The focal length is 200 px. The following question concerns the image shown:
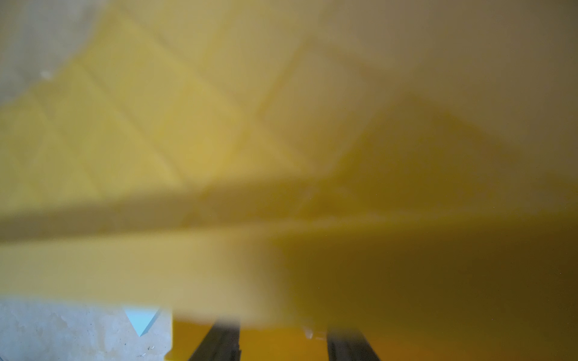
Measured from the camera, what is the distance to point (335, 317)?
74 millimetres

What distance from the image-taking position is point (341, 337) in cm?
7.3

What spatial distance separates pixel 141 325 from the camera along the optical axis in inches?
12.16

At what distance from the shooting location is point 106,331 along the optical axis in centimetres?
33.5

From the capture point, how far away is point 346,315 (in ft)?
0.239

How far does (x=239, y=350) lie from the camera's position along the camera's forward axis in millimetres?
94

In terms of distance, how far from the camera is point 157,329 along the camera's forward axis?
29.9cm

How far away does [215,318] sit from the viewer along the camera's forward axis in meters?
0.083
